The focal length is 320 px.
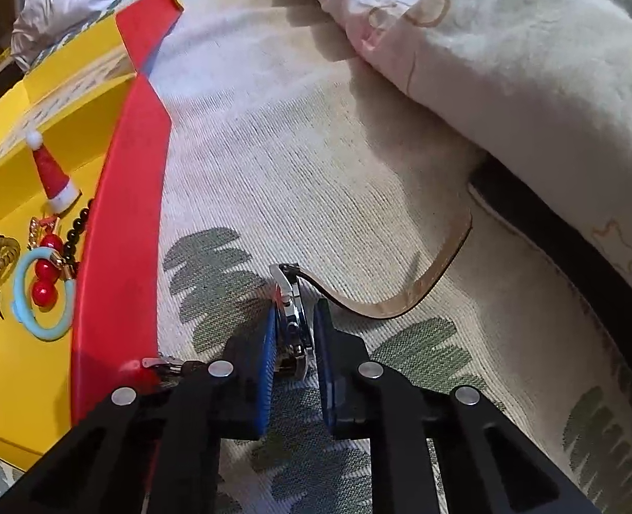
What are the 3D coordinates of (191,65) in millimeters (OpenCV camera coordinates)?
(-117, -181, 246)

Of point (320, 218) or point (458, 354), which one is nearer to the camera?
point (458, 354)

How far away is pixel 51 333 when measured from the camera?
14.3 centimetres

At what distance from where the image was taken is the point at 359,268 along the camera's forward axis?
0.16 meters

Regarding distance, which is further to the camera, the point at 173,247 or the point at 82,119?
the point at 82,119

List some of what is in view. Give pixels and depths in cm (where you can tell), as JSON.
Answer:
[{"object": "box", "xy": [17, 352]}, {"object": "silver watch", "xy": [292, 306], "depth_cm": 13.0}, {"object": "bunched duvet", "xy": [531, 54], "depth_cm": 9.7}]

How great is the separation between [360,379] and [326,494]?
0.08 m

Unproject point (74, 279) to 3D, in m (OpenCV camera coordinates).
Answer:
(-0.145, 0.017, 0.152)

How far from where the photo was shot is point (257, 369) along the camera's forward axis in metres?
0.08

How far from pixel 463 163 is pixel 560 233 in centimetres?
7.7

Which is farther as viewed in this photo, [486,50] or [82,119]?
[82,119]

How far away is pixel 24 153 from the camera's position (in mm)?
190

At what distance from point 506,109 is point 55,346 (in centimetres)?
28.5

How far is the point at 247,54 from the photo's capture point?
0.24m

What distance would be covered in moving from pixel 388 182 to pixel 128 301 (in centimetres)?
14.9

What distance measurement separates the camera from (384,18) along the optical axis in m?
0.17

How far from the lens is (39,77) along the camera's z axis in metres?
0.30

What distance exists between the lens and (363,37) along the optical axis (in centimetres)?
18.6
